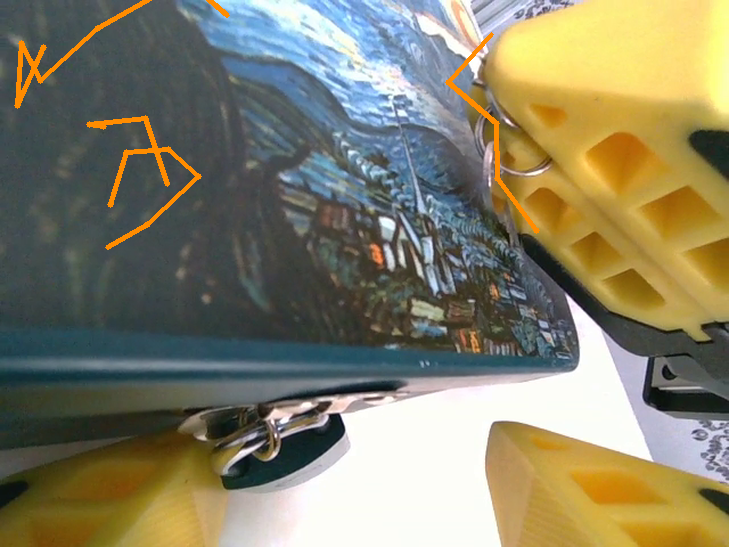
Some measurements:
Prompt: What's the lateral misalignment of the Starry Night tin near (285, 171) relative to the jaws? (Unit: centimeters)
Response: Left 0.9 cm.

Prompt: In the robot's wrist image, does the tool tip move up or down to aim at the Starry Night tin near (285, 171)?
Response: Up.

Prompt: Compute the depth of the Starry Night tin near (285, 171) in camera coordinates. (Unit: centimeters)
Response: Roughly 5.0 cm.

